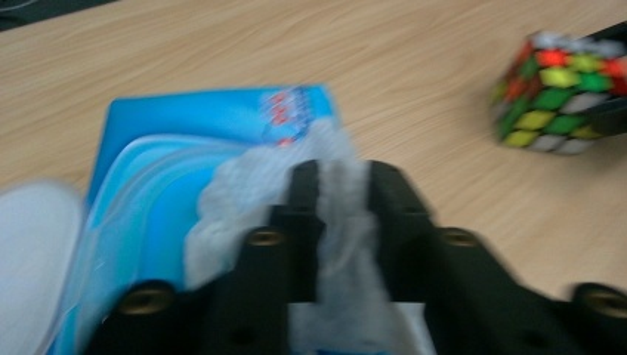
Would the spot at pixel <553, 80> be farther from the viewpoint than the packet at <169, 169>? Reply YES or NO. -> YES
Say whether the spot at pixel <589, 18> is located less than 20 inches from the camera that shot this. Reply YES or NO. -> YES
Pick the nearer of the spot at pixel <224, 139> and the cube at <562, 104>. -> The spot at pixel <224, 139> is nearer.
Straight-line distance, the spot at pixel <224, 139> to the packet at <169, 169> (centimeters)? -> 2.8 centimeters
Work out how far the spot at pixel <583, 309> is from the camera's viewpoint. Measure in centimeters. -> Around 5.4 centimeters.
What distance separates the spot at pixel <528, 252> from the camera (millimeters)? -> 193 millimeters, roughly.
